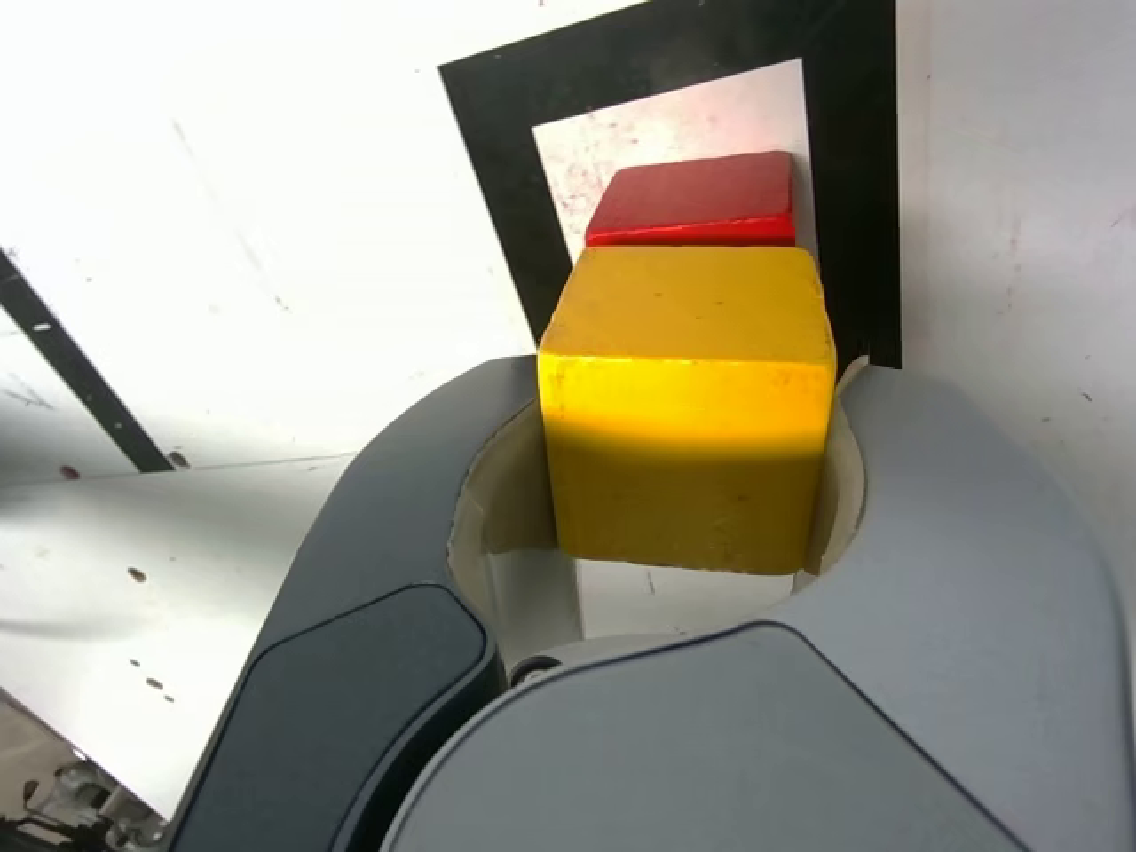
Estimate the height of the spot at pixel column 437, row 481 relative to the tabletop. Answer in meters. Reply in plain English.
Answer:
It's 0.108 meters up.
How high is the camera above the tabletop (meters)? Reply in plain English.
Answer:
The camera is at 0.168 meters.
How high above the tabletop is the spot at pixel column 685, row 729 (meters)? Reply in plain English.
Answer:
Its height is 0.138 meters.
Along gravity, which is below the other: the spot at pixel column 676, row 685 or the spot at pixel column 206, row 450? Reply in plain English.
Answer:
The spot at pixel column 206, row 450 is lower.
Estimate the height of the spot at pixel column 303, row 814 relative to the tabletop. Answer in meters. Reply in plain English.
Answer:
Its height is 0.149 meters.
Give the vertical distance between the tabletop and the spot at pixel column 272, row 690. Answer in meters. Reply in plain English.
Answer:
It's 0.138 meters up.
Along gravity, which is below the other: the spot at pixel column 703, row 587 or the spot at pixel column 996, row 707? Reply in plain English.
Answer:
It's the spot at pixel column 703, row 587.
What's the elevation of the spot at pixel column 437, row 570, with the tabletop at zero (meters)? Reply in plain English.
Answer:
Its height is 0.122 meters.
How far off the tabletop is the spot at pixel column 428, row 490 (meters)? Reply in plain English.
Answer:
Its height is 0.109 meters.
